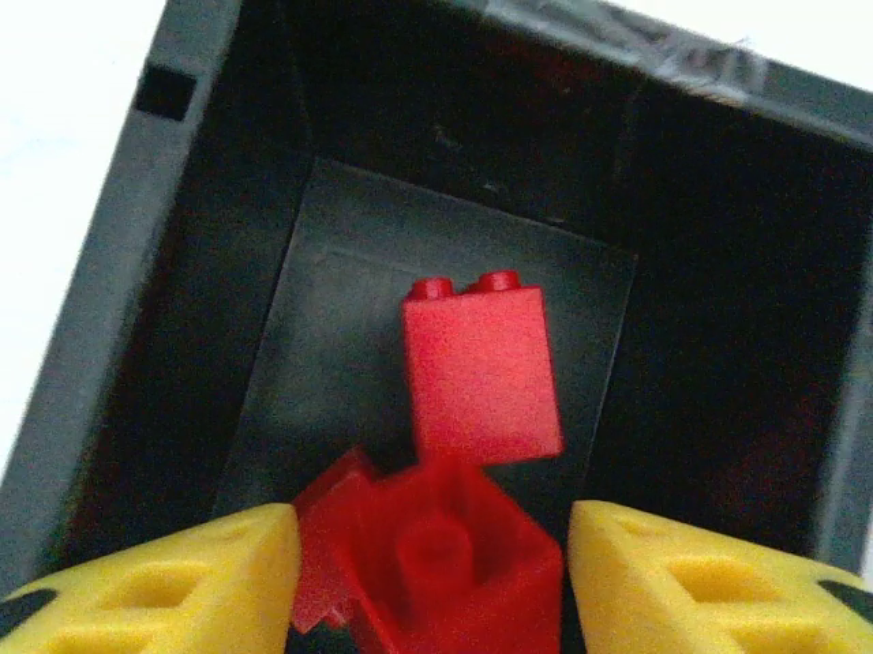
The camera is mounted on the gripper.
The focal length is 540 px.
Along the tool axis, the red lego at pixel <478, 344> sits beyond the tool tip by 3.7 centimeters.
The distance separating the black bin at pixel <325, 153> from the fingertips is 10.3 centimeters.
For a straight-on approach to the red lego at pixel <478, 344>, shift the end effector 1.0 centimeters to the right and 1.7 centimeters up.
